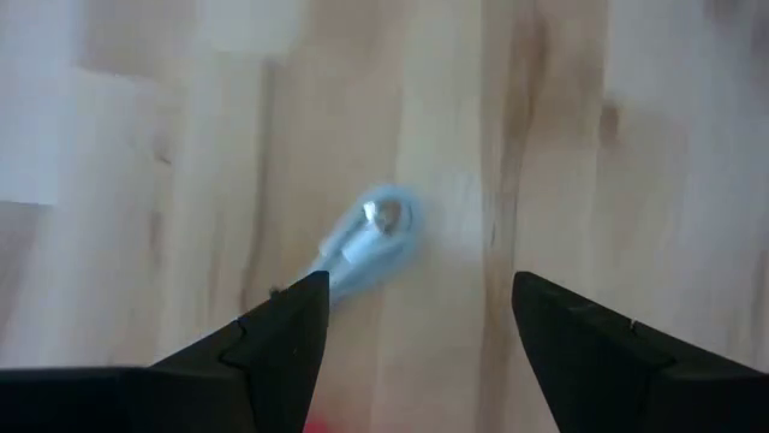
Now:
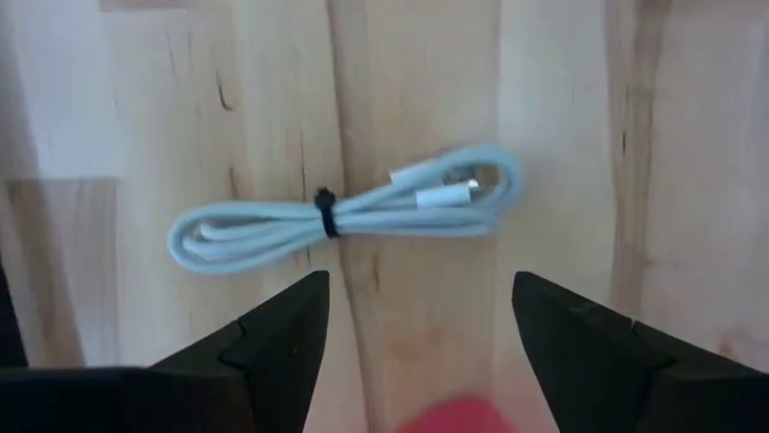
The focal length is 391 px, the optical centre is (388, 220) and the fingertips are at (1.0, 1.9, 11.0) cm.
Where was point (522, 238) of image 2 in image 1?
[406, 305]
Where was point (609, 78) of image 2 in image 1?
[483, 182]
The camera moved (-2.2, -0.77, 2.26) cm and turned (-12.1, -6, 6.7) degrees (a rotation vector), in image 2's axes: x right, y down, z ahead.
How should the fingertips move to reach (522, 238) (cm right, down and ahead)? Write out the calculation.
Same point in image 1: (406, 305)
Lens distortion: small
Without the rotation = (406, 305) rotated by (12.1, 6, -6.7) degrees = (452, 217)
Disparity in x = 452 - 522 = -70 px
Pixels from centre = 452 - 388 = 64 px
Depth = (focal length * move right - pixels from centre * move ahead) / disparity = (391 * (-2.2) - 64 * 2.26) / (-70) = (-860.2 - 144.64) / (-70) = -1004.84 / (-70) = 14.4 cm
Right of the camera = (x - centre x) * depth / focal length = (522 - 388) * 14.4 / 391 = 4.9 cm
Down from the camera = (y - centre y) * depth / focal length = (238 - 220) * 14.4 / 391 = 0.7 cm
From the fingertips = (right, down, depth) - fingertips = (4.9, 0.7, 14.4) - (1.0, 1.9, 11.0) = (3.9, -1.2, 3.4) cm
Between the fingers? no
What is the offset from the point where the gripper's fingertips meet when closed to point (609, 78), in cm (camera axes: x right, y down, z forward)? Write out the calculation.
Same point in image 1: (483, 182)
Lens distortion: small
Without the rotation = (483, 182) rotated by (12.1, 6, -6.7) degrees = (523, 78)
Disparity in x = 523 - 609 = -86 px
Pixels from centre = 523 - 388 = 135 px
Depth = (focal length * move right - pixels from centre * move ahead) / disparity = (391 * (-2.2) - 135 * 2.26) / (-86) = (-860.2 - 305.1) / (-86) = -1165.3 / (-86) = 13.5 cm
Right of the camera ≈ 7.8 cm
Down from the camera ≈ -4.9 cm
From the fingertips = (right, down, depth) - fingertips = (7.8, -4.9, 13.5) - (1.0, 1.9, 11.0) = (6.8, -6.8, 2.5) cm
Between the fingers? no
